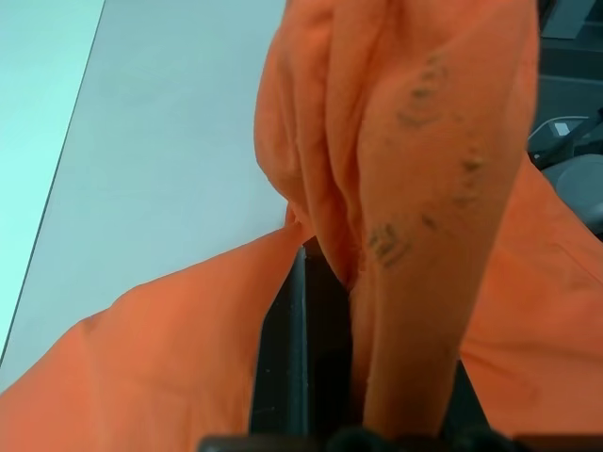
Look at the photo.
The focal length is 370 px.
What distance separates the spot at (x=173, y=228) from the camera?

27.8 cm

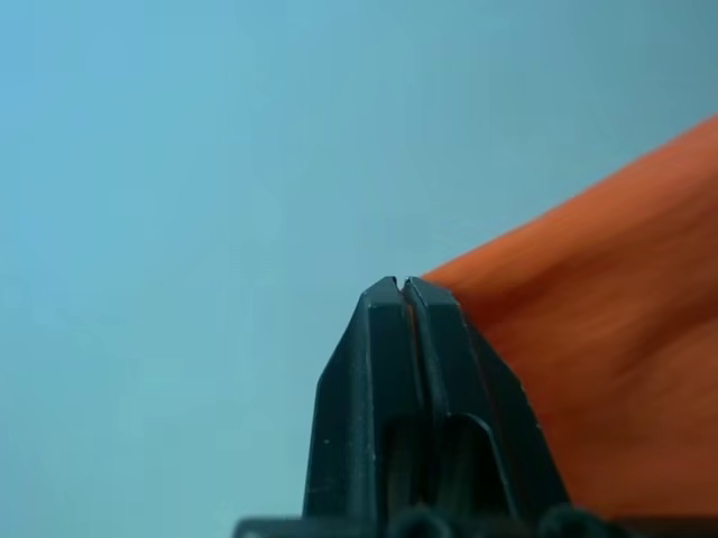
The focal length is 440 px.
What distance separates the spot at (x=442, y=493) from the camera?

6.3 cm

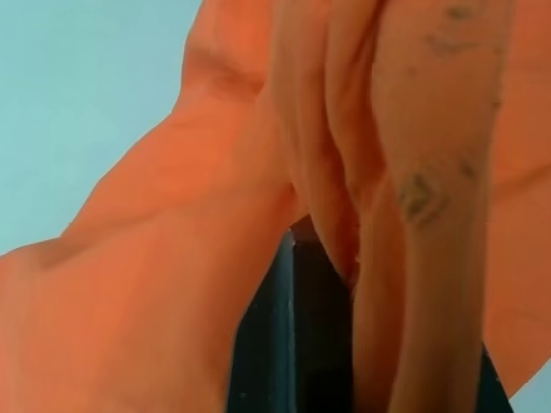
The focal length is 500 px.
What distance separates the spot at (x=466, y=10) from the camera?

5.3 cm

